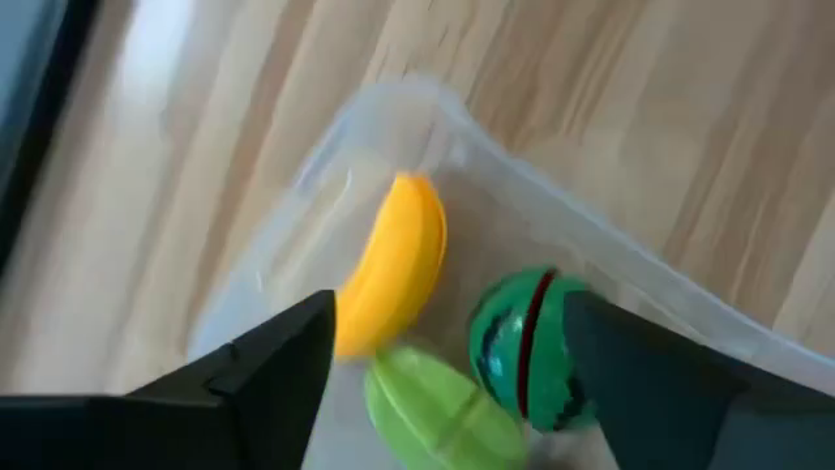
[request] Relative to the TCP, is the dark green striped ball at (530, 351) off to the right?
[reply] yes
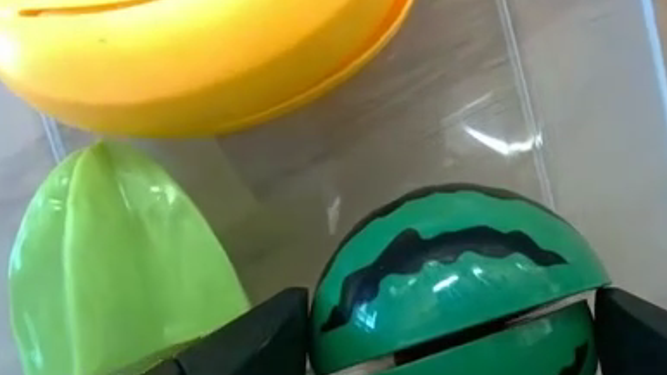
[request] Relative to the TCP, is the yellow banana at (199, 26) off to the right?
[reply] no
